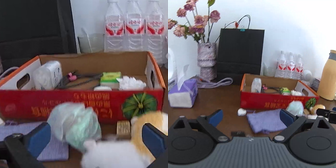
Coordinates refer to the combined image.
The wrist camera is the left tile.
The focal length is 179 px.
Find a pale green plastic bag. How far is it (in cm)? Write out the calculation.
Pixel: (74, 124)
Opposite edges: (51, 111), (101, 137)
Span in pixels = sqrt((101 - 51)^2 + (137 - 111)^2) = 56 px
Physical span ≈ 8.3 cm
Depth = focal length * physical span / span in pixels = 179 * 8.3 / 56 = 26.5 cm
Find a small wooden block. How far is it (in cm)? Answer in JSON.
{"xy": [123, 127], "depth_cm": 28.5}
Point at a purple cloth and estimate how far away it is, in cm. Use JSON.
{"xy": [53, 147], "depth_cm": 26.0}
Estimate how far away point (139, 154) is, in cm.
17.8
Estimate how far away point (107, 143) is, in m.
0.205
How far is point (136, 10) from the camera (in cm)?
49.6
